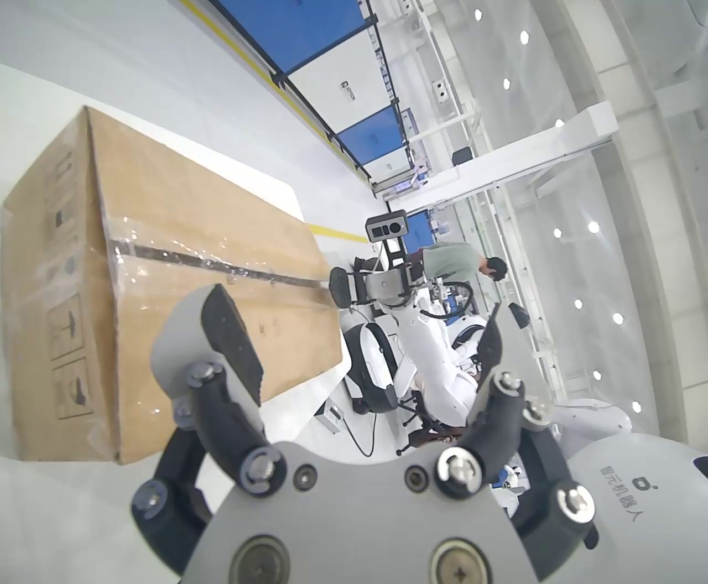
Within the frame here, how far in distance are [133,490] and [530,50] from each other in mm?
6998

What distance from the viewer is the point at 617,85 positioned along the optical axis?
11.115ft

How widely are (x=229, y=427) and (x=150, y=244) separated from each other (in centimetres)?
17.8

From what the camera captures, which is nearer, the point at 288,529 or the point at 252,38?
the point at 288,529

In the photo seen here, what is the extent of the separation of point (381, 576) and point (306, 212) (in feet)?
8.655

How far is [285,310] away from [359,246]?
11.869 ft

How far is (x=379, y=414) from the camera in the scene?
2.548 m

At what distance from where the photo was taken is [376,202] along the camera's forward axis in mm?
5890

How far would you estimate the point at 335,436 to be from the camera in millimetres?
1771

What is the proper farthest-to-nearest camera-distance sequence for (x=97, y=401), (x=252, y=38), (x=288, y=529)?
(x=252, y=38) → (x=97, y=401) → (x=288, y=529)

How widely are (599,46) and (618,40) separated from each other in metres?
0.302

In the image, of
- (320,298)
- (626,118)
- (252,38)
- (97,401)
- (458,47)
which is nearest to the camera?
(97,401)

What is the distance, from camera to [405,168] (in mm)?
5699

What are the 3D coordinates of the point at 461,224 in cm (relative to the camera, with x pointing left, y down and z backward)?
(-262.0, -178.0, -685.5)

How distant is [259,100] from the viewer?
2.204m

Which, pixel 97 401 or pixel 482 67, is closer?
pixel 97 401

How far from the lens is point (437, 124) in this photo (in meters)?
5.684

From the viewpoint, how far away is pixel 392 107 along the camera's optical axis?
366.8cm

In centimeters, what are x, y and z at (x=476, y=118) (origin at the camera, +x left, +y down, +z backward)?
(-258.1, -388.5, -572.8)

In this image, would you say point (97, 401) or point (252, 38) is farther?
point (252, 38)

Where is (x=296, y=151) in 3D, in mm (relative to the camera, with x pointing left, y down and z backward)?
(657, -1444, -2667)

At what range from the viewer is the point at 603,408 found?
0.456 m

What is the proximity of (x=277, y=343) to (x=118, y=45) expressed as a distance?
1725 mm
